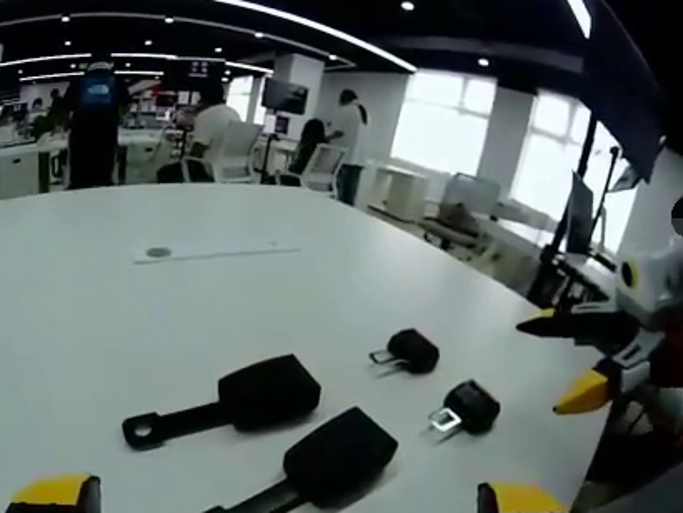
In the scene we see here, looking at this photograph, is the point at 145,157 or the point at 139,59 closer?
the point at 145,157

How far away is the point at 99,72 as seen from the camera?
219.4 cm

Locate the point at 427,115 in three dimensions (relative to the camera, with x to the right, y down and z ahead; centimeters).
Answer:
(149.8, -240.1, 555.0)

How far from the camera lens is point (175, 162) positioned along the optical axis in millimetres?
3109

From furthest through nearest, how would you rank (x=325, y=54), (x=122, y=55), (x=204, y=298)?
(x=325, y=54), (x=122, y=55), (x=204, y=298)

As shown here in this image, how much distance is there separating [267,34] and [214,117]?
3376 millimetres

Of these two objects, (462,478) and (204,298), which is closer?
(462,478)

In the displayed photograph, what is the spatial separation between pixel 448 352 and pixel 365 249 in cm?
38.3

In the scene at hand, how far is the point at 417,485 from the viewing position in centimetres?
23.4

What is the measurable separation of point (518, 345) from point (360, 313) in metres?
0.29

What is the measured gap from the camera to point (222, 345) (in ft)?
1.12

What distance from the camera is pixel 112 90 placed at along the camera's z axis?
220.2 cm

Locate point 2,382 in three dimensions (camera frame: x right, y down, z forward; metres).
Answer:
(-0.301, 0.099, 0.191)

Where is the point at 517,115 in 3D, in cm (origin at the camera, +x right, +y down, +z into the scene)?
(260.5, -212.8, 444.1)

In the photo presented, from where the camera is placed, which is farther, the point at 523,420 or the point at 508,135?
the point at 508,135

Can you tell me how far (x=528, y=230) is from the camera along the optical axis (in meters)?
2.69

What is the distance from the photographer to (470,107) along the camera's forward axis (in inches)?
195.19

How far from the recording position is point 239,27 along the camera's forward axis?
481.9 centimetres

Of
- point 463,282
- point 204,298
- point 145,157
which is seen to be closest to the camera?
point 204,298

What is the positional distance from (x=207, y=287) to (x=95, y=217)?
0.42 metres

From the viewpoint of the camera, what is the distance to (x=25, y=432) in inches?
6.35

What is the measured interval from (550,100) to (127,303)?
5.46m

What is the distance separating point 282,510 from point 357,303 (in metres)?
0.35
